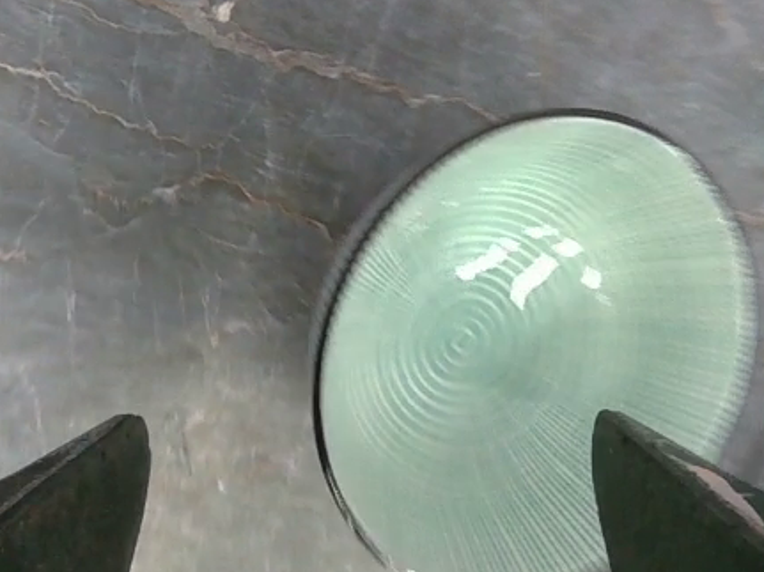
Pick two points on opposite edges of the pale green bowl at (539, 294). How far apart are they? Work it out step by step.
True span ≈ 10.9 cm
Edge pixels: (352, 522), (706, 173)
Span in the image = √((706 − 352)² + (522 − 173)²) = 497 px
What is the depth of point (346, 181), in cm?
20.2
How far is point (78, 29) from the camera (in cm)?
17.2
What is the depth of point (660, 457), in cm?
11.5
